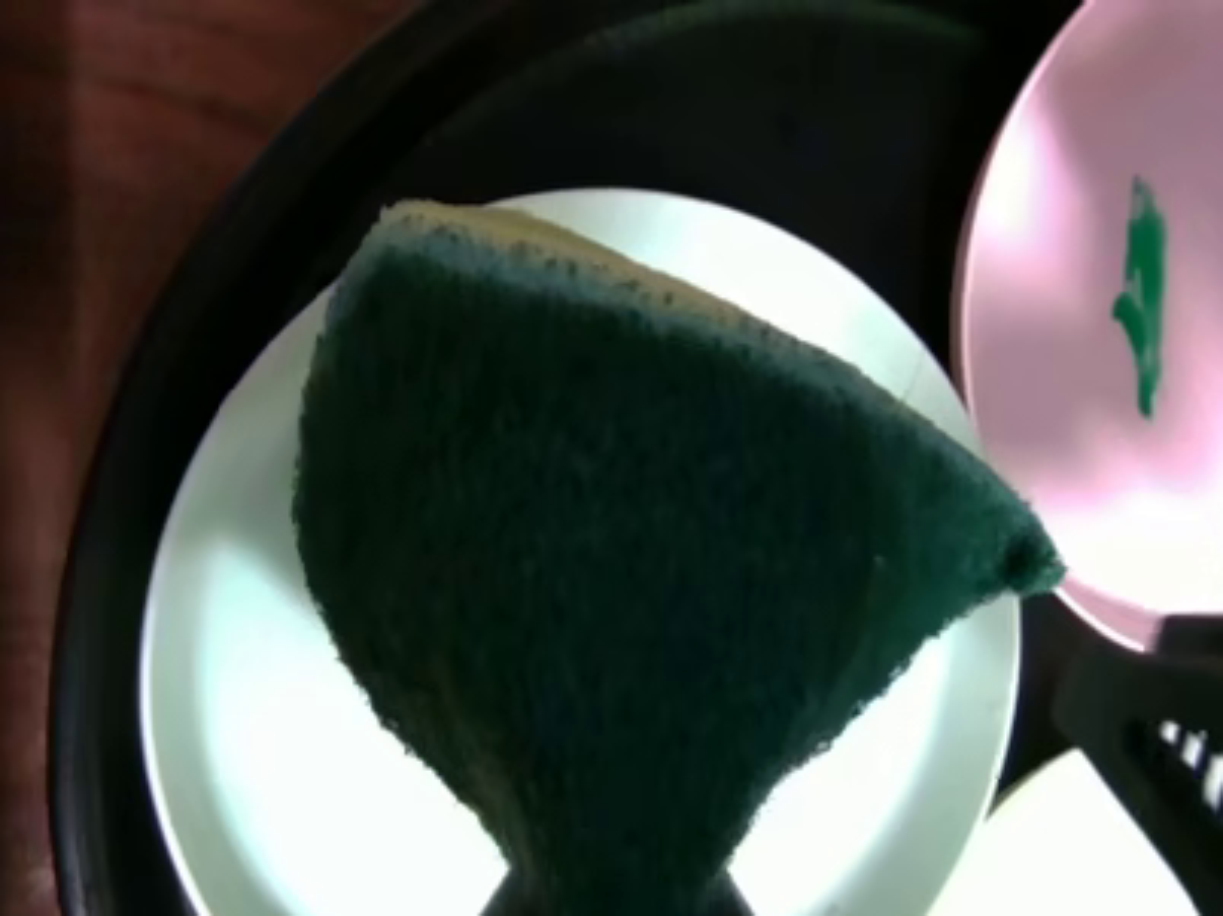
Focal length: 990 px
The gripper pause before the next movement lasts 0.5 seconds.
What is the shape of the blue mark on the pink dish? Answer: The mark is green, and it is a narrow, irregular streak.
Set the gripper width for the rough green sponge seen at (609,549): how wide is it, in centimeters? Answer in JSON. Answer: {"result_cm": 5.3}
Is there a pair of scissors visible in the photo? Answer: No, there is no pair of scissors visible in the photo.
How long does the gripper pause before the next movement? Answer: The gripper pauses for 0.5 seconds.
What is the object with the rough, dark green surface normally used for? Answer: It is normally used for scrubbing and cleaning dishes.
